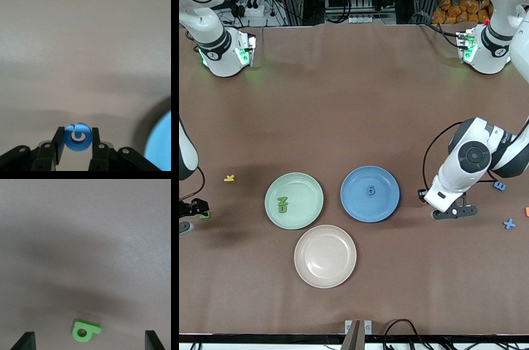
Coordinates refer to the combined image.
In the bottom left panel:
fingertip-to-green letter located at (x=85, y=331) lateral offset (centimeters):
left 1
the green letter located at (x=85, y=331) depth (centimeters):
23
